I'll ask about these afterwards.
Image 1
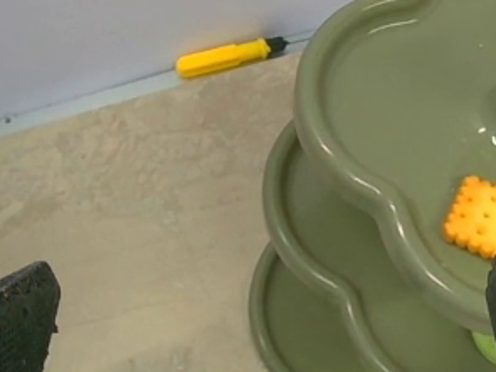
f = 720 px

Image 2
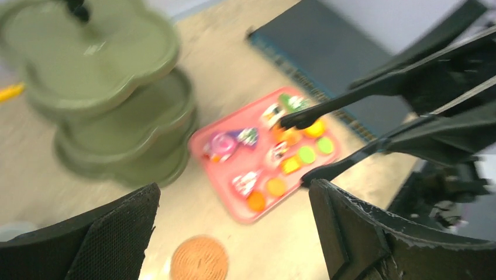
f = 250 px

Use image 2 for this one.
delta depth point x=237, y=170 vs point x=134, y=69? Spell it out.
twenty-four centimetres
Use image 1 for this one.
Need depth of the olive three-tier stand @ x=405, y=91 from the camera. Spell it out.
thirty-three centimetres
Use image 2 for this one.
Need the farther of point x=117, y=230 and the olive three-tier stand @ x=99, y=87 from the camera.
the olive three-tier stand @ x=99, y=87
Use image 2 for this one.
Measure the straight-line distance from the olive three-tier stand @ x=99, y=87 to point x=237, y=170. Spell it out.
thirty-two centimetres
